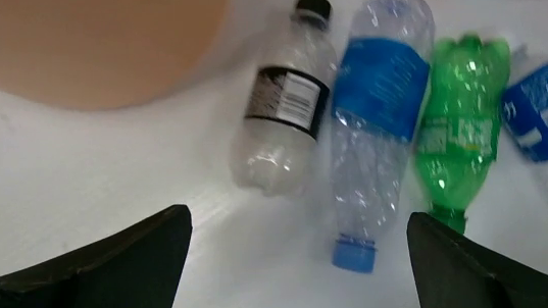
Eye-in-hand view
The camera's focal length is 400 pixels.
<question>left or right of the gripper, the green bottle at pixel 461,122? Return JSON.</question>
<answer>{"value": "right"}</answer>
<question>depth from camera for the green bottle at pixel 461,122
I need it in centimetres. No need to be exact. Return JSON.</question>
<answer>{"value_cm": 30}</answer>
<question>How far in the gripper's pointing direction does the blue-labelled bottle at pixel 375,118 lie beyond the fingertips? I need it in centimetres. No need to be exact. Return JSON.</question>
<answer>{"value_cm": 14}</answer>
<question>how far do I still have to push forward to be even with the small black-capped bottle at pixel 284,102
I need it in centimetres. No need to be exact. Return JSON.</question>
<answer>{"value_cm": 12}</answer>
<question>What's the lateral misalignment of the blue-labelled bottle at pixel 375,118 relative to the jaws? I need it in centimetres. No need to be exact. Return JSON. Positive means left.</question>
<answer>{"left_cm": -5}</answer>
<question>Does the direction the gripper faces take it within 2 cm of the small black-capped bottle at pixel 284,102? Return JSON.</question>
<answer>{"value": false}</answer>
